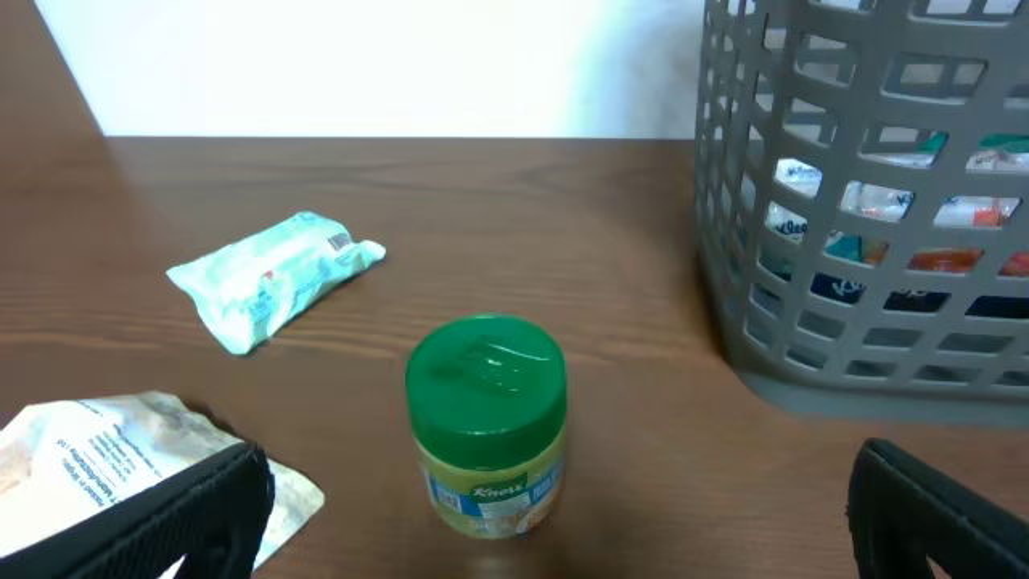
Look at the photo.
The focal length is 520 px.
If a person looks straight into the lens, is the green-lidded jar on their left side relative to the white pouch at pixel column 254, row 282?

yes

Using column numbers that increase to the right, is the column of the white pouch the smaller number compared with the green-lidded jar?

yes

